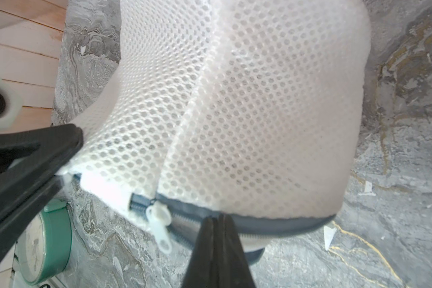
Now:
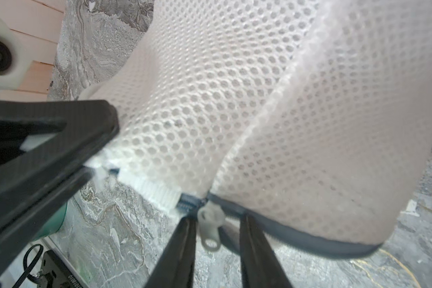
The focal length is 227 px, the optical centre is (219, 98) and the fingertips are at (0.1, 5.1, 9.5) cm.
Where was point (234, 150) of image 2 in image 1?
[172, 149]
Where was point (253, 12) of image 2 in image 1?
[178, 38]
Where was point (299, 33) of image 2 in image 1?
[207, 46]
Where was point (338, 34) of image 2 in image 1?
[226, 41]
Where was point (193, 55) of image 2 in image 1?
[143, 79]
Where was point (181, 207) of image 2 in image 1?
[134, 208]
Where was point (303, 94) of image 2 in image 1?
[216, 90]
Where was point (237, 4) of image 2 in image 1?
[169, 34]
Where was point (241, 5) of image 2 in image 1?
[171, 34]
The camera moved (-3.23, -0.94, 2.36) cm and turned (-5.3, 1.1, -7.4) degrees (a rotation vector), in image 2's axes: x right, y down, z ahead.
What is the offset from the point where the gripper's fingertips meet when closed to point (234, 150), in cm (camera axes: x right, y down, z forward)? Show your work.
In image 1: (172, 149)
Lens distortion: small
Corrected for the turn = (172, 149) rotated by (5.3, -1.1, 7.4) degrees = (163, 121)
Disparity in x = 163 − 234 = -71 px
Pixels from centre = 163 − 219 = -56 px
Depth = (focal length × move right − pixels from centre × move ahead) / disparity = (227 × (-3.23) − (-56) × 2.36) / (-71) = (-733.21 − (-132.16)) / (-71) = -601.05 / (-71) = 8.5 cm
Right of the camera = (x − centre x) × depth / focal length = (234 − 219) × 8.5 / 227 = 0.6 cm
Down from the camera = (y − centre y) × depth / focal length = (150 − 98) × 8.5 / 227 = 1.9 cm
From the fingertips = (right, down, depth) − fingertips = (0.6, 1.9, 8.5) − (0.1, 5.1, 9.5) = (0.5, -3.2, -1.0) cm
Would the fingertips close on that exact spot? no
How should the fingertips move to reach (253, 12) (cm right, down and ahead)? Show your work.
In image 1: (178, 38)
Lens distortion: small
Corrected for the turn = (178, 38) rotated by (5.3, -1.1, 7.4) degrees = (182, 9)
Disparity in x = 182 − 253 = -71 px
Pixels from centre = 182 − 219 = -37 px
Depth = (focal length × move right − pixels from centre × move ahead) / disparity = (227 × (-3.23) − (-37) × 2.36) / (-71) = (-733.21 − (-87.32)) / (-71) = -645.89 / (-71) = 9.1 cm
Right of the camera ≈ 1.4 cm
Down from the camera ≈ -3.2 cm
From the fingertips = (right, down, depth) − fingertips = (1.4, -3.2, 9.1) − (0.1, 5.1, 9.5) = (1.3, -8.3, -0.4) cm
Would the fingertips close on that exact spot? no
